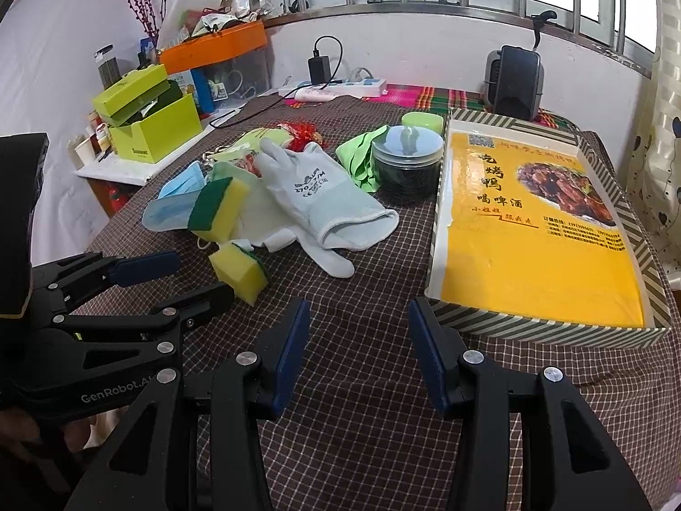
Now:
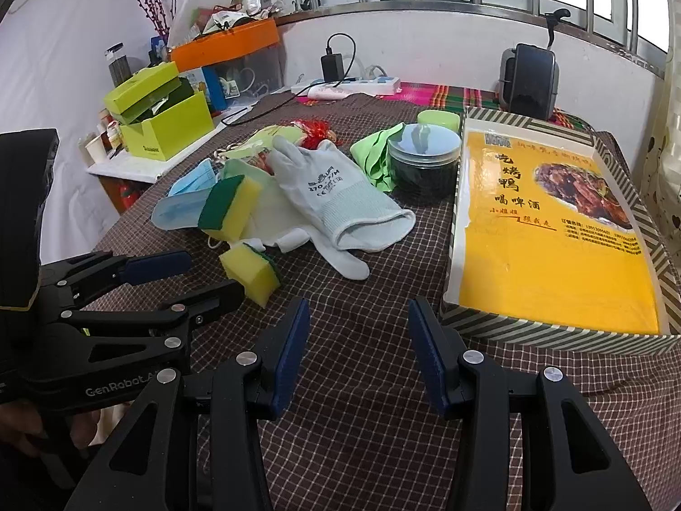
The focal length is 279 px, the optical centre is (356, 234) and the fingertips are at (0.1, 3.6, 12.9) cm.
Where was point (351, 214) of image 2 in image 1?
[336, 213]
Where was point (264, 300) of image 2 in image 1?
[252, 298]
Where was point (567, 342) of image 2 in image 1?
[550, 335]
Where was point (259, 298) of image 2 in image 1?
[248, 297]
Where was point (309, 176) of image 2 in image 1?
[296, 178]
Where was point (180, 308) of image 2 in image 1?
[171, 312]
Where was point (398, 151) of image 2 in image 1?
[382, 153]
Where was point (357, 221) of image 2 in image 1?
[342, 221]
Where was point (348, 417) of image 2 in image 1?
[336, 410]
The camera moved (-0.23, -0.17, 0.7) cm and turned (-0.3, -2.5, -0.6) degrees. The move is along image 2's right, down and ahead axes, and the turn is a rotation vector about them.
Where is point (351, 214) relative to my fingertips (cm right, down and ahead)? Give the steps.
In image 1: (336, 213)
Lens distortion: small
Corrected for the turn = (336, 213) rotated by (0.3, 2.5, 0.6) degrees = (348, 211)
Disparity in x = 348 - 351 = -3 px, too small to triangulate
Depth ≈ 22.4 cm
Right of the camera = (x - centre x) · depth / focal length = (351 - 356) · 22.4 / 279 = -0.4 cm
Down from the camera = (y - centre y) · depth / focal length = (214 - 234) · 22.4 / 279 = -1.6 cm
Offset = (right, down, depth) - fingertips = (-0.4, -1.6, 22.4) - (0.1, 3.6, 12.9) = (-0.5, -5.2, 9.5) cm
Would the fingertips close on that exact spot? no
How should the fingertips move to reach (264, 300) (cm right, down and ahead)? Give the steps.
In image 1: (252, 298)
Lens distortion: small
Corrected for the turn = (252, 298) rotated by (0.3, 2.5, 0.6) degrees = (265, 294)
Disparity in y = 294 - 300 = -6 px, too small to triangulate
Depth ≈ 19.5 cm
Right of the camera ≈ -6.8 cm
Down from the camera ≈ 4.9 cm
Offset = (right, down, depth) - fingertips = (-6.8, 4.9, 19.5) - (0.1, 3.6, 12.9) = (-6.9, 1.3, 6.6) cm
Would the fingertips close on that exact spot? no
